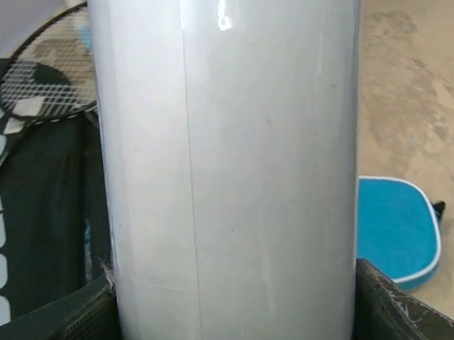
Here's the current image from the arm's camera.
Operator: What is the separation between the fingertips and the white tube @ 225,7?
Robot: Close to 8.9 centimeters.
